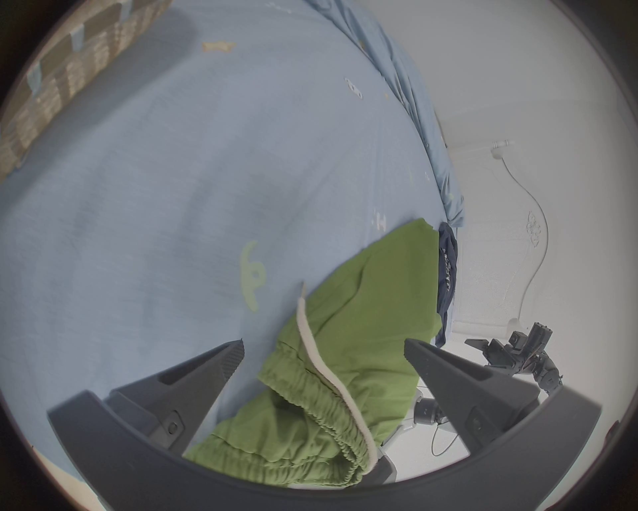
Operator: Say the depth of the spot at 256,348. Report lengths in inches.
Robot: Roughly 4.8 inches.
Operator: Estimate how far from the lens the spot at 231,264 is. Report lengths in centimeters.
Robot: The depth is 11.3 centimeters.
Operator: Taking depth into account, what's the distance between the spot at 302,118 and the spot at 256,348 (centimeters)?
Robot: It's about 22.5 centimeters.
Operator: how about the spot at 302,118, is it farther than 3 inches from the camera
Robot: Yes
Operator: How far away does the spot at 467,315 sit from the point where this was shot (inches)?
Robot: Somewhere near 33.4 inches.
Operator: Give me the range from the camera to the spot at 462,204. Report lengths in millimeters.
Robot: That's 660 millimeters.
